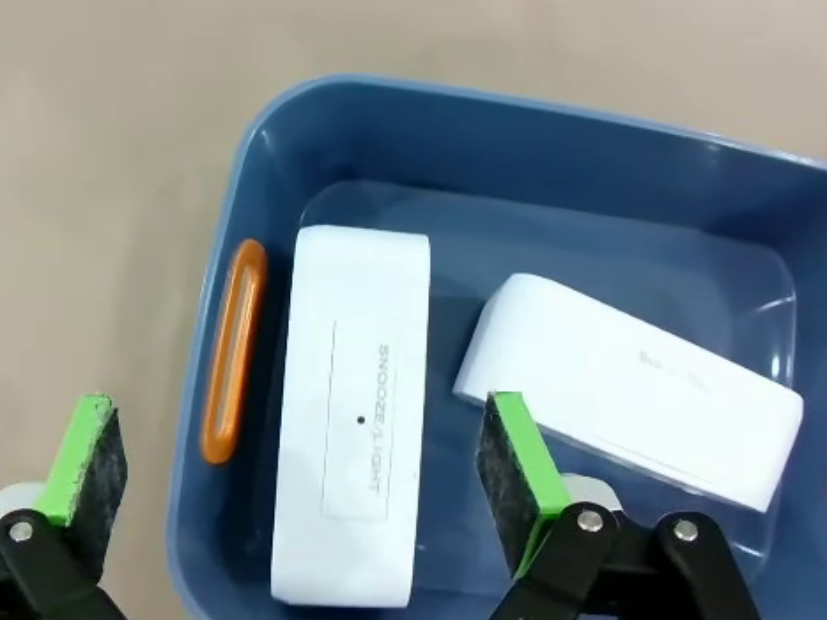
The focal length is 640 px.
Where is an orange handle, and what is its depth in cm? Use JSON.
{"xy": [245, 287], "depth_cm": 22.8}
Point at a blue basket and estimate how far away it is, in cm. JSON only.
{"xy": [760, 254], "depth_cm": 28.5}
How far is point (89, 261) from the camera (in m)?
0.31
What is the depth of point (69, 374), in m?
0.30
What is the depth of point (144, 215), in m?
0.32
